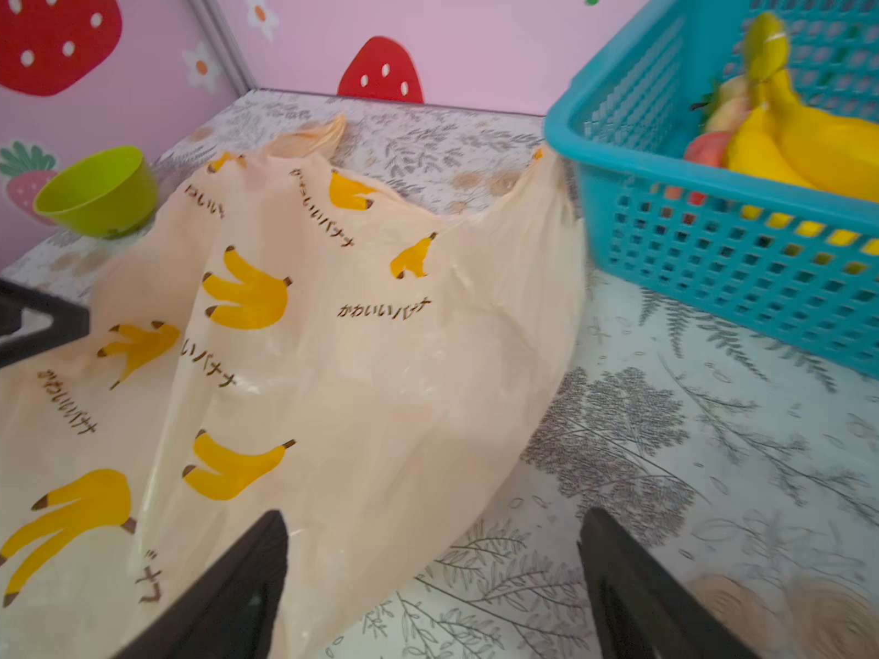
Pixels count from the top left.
Is the blue basket at (845, 280) located left or right of the gripper in the camera view?

right

Should the plastic bag at (318, 362) go left or right, in this view, to end up in line with the gripper?

right

For the plastic bag at (318, 362) to reach the blue basket at (845, 280), which depth direction relative to the camera is needed: farther or closer?

closer

